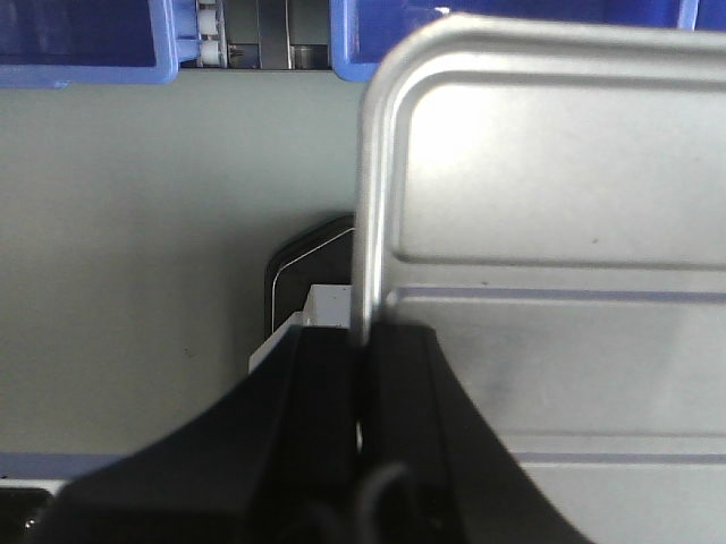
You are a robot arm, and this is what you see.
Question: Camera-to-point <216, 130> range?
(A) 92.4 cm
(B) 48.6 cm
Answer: A

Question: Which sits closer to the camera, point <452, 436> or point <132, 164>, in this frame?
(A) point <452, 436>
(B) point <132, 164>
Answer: A

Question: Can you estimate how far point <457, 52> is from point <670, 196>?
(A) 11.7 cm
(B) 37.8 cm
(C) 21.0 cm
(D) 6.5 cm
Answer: D

